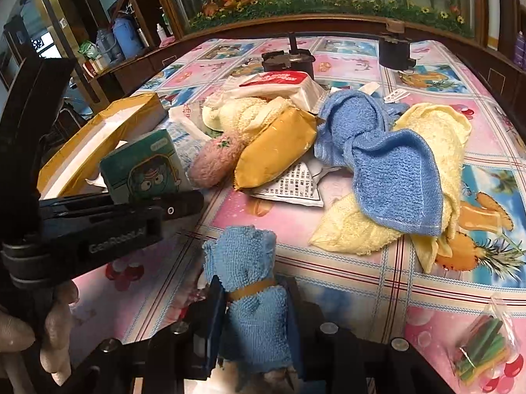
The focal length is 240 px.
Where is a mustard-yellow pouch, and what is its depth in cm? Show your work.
Position in the image: (288, 137)
Edge pixels: (258, 134), (288, 167)
Apparent span = √((288 - 258)² + (167 - 134)²) = 45 px
Actual span ≈ 3.1 cm
Distance from the camera = focal length × actual span / apparent span = 240 × 3.1 / 45 = 16.5 cm
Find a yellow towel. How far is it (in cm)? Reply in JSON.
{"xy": [344, 230], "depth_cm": 15.0}
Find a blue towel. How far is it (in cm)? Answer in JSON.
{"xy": [396, 183], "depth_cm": 12.4}
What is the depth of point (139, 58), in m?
1.194
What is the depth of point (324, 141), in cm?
16.1
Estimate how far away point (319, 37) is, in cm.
46.6
